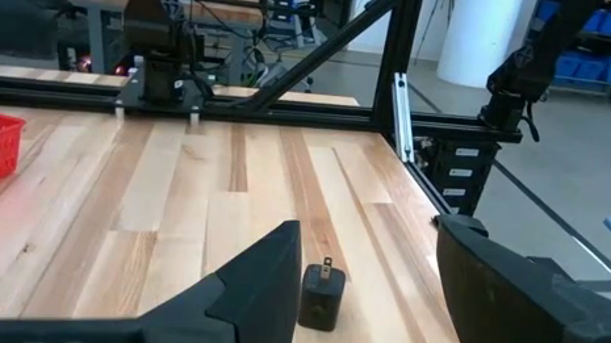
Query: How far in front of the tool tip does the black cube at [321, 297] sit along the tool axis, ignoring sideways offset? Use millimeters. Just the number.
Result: 171
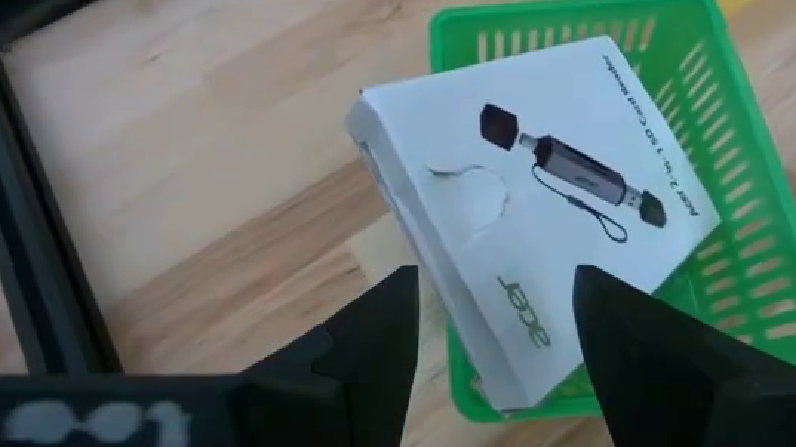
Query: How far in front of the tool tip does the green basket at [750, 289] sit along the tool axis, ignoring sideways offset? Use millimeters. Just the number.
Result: 50
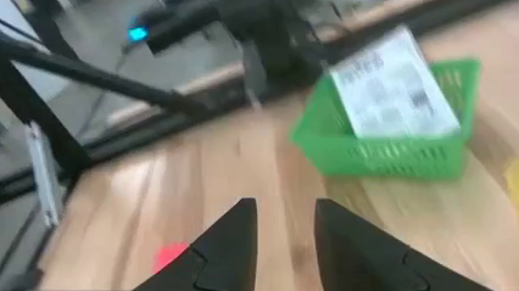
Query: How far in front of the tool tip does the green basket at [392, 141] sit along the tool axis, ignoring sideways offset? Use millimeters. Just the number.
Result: 203
